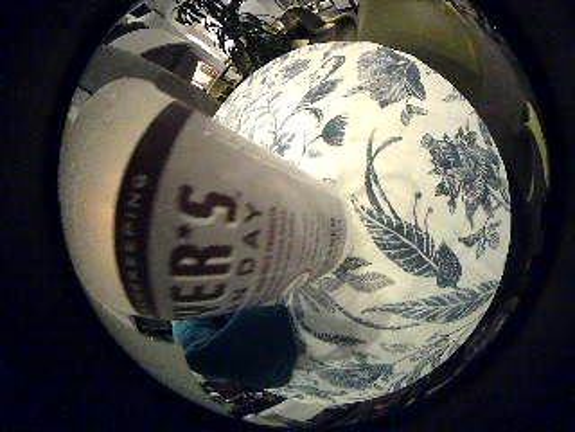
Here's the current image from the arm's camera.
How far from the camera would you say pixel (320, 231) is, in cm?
6.5
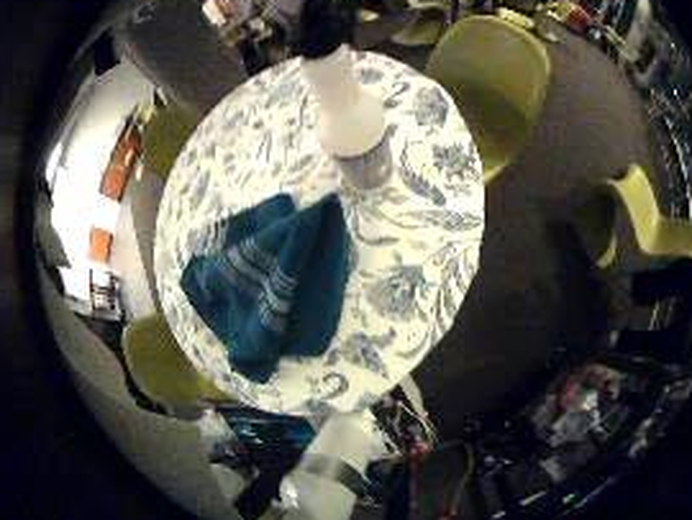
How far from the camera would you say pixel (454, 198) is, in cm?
25.3
